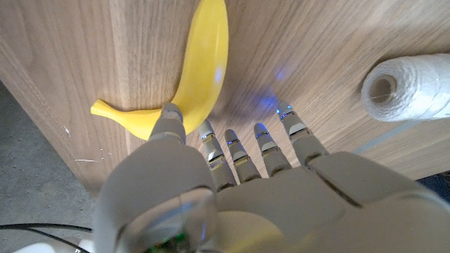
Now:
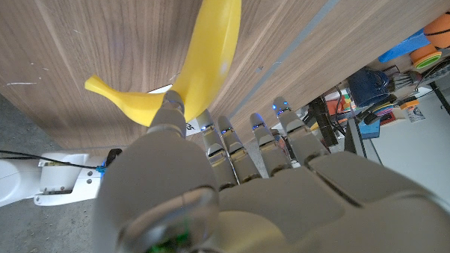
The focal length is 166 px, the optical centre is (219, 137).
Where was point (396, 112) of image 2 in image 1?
out of view
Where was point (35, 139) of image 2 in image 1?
[76, 183]
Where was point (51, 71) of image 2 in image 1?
[113, 155]
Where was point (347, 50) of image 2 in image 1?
[415, 161]
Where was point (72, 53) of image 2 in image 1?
[136, 145]
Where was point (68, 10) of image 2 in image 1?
hidden
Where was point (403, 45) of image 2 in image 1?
out of view
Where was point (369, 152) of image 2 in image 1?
out of view
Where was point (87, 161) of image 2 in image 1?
hidden
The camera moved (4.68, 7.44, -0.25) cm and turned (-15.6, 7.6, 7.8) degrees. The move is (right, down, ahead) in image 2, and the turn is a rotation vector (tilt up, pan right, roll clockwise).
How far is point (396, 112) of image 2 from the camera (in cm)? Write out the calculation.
Match in image 1: out of view, so can't triangulate
Depth by eye ≈ 140.2 cm
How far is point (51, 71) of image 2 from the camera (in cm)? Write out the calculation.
Match in image 1: (113, 155)
Lens distortion: small, but non-square pixels can throw off triangulation
Depth by eye ≈ 25.3 cm
